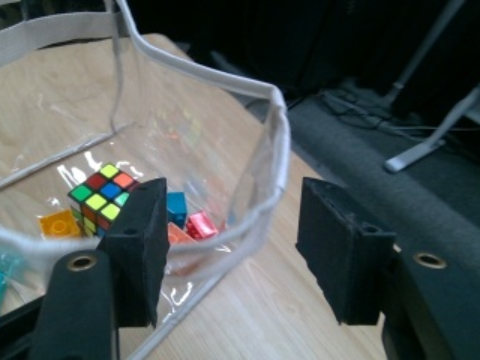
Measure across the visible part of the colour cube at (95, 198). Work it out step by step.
Actual size ≈ 6.5 cm
Opposite edges: (79, 224), (116, 169)
Apparent size = √((116 - 79)² + (224 - 169)²) = 66 px
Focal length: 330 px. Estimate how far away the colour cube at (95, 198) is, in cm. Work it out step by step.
Depth = focal length × actual size / apparent size = 330 × 6.5 / 66 = 32.5 cm
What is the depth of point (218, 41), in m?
1.715
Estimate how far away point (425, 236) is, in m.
1.333
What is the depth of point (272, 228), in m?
0.396
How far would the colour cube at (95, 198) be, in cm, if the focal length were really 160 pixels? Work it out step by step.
Depth = focal length × actual size / apparent size = 160 × 6.5 / 66 = 15.8 cm
